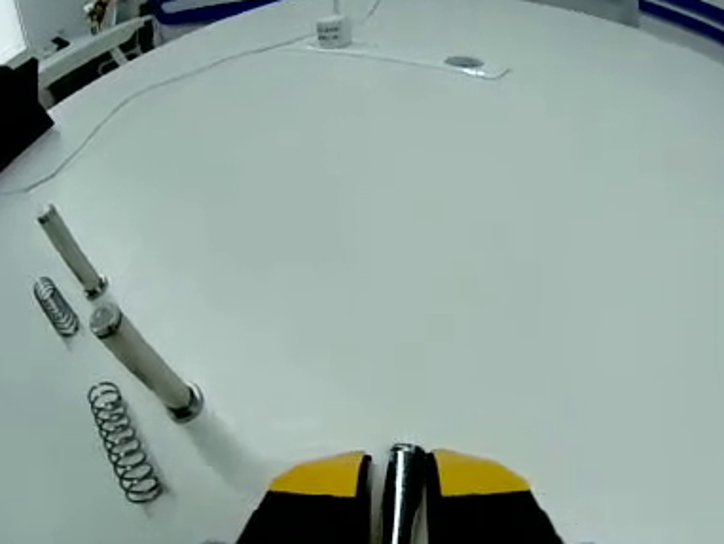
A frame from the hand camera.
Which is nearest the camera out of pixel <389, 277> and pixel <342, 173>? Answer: Pixel <389, 277>.
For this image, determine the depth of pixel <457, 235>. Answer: 19 cm.
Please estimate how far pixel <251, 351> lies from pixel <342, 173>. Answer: 13 cm.
